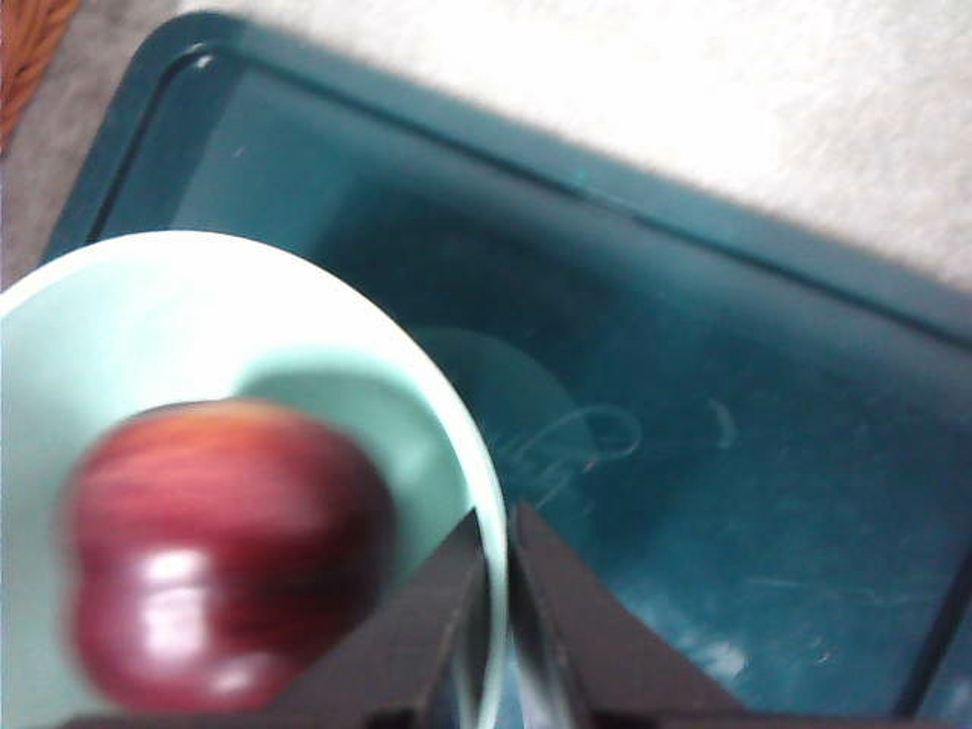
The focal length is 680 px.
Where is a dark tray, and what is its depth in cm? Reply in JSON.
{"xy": [726, 398], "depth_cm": 16.3}
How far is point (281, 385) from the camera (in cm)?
14.9
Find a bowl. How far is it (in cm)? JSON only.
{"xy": [137, 322], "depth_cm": 13.4}
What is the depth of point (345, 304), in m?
0.103
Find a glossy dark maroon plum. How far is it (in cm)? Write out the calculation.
Location: (231, 524)
Edges: (72, 555), (389, 555)
Size in the image = 389 − 72 = 317 px
Actual size ≈ 5.3 cm
Depth = focal length × actual size ÷ size in the image = 680 × 5.3 ÷ 317 = 11.4 cm
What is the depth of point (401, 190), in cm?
18.5
